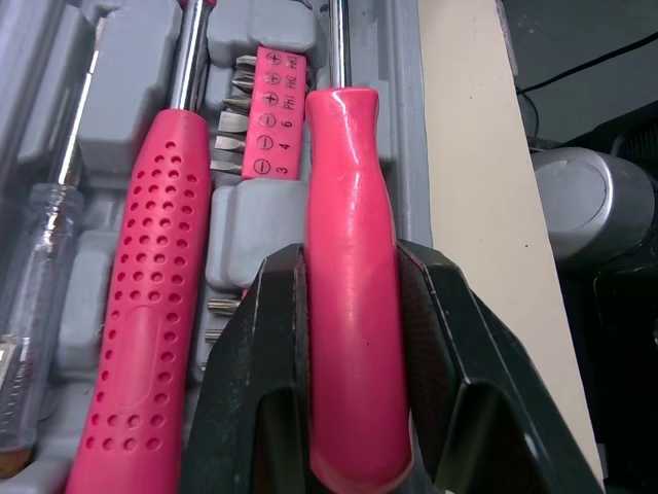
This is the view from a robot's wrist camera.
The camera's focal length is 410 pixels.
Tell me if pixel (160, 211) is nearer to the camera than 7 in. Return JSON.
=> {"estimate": true}
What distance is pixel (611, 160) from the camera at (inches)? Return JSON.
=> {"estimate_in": 11.3}
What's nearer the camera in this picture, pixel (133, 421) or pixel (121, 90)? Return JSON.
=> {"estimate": "pixel (133, 421)"}
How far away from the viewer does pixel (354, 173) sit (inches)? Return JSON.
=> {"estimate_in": 3.6}
